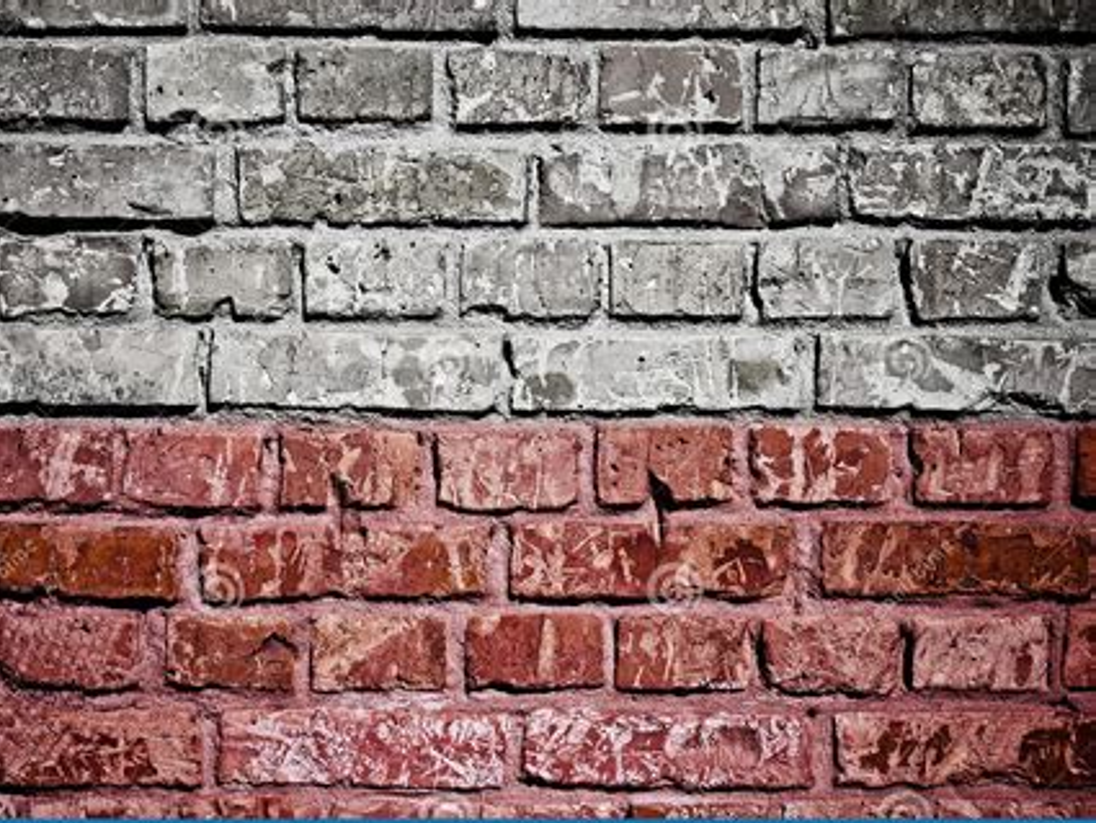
### Depth reading at the individual brick near (658, 372)?
A. 150cm B. 290cm
A. 150cm

### From the camera's point of view, is the surface at (896, 156) more than 300cm away?
A. Yes B. No
B. No

### distance camera the surface at (792, 445)
A. 43cm B. 80cm C. 150cm
C. 150cm

### Based on this photo, what's the distance between the surface at (896, 156) and the individual brick near (658, 372)?
A. 73cm B. 45cm C. 27cm
C. 27cm

### the depth at the surface at (86, 746)?
A. 150cm B. 322cm
A. 150cm

### Depth reading at the surface at (705, 225)?
A. 150cm B. 75cm C. 592cm D. 298cm
A. 150cm

